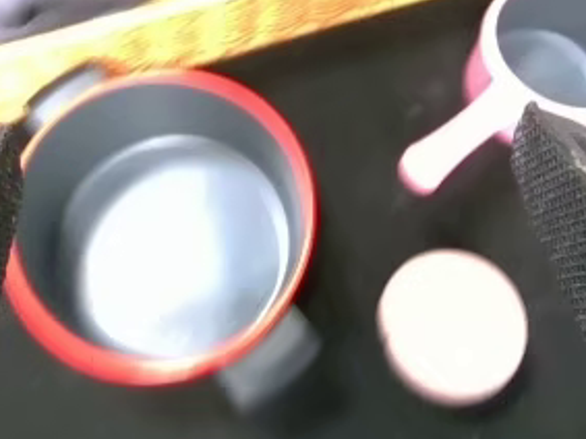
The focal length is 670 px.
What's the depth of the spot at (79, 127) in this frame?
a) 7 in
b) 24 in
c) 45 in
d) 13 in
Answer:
d
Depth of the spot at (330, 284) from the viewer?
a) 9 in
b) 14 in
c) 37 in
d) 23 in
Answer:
b
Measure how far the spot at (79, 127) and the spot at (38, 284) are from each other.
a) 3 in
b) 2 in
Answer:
a
